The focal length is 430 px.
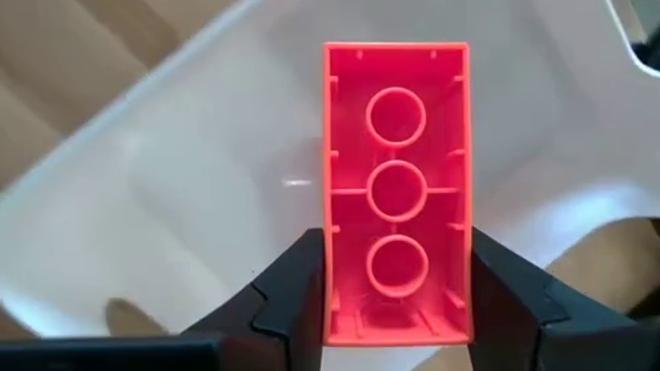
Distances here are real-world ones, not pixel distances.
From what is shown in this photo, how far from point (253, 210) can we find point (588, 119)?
152 millimetres

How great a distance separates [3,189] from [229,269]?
9.7 cm

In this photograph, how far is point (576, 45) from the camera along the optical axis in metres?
0.164

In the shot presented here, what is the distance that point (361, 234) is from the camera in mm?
95

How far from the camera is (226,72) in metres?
0.175

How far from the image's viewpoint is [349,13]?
0.174 meters

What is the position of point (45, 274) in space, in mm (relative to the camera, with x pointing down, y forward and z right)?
(24, 119, -76)

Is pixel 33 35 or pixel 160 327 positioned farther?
pixel 160 327

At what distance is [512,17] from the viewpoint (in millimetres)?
182

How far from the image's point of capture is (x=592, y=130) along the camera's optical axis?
0.181 m

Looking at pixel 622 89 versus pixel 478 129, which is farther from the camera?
pixel 478 129

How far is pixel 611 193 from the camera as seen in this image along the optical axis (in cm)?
16.5

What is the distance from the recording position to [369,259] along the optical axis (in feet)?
0.293

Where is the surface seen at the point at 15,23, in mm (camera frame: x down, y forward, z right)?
(-60, 162, -116)

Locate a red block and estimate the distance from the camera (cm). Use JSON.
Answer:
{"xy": [395, 185], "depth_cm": 9.4}

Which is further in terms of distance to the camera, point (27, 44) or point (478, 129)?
point (478, 129)

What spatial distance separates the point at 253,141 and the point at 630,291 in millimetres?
236

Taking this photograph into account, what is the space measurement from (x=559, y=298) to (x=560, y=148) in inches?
6.19
